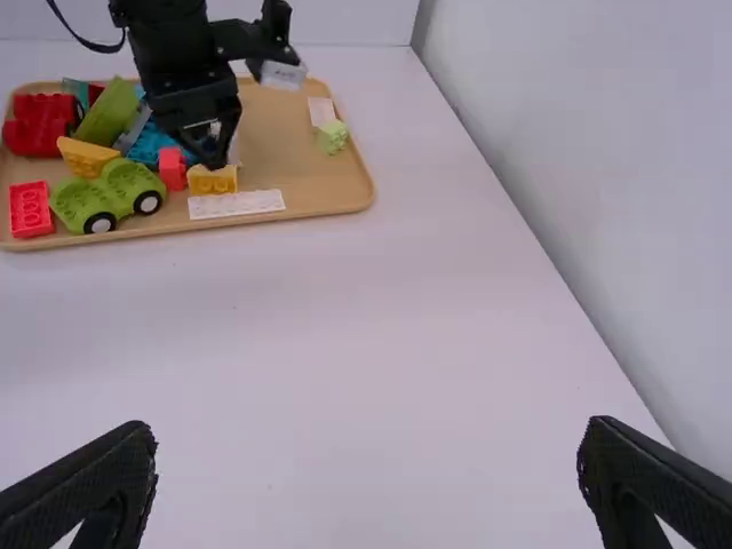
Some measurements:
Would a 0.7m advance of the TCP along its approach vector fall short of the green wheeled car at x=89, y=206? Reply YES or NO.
NO
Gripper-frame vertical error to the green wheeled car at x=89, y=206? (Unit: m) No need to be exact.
down: 0.04
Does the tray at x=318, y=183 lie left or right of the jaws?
left
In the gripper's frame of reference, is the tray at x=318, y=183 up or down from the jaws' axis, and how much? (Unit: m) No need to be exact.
down: 0.05
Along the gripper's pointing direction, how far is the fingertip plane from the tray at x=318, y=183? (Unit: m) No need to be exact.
0.44
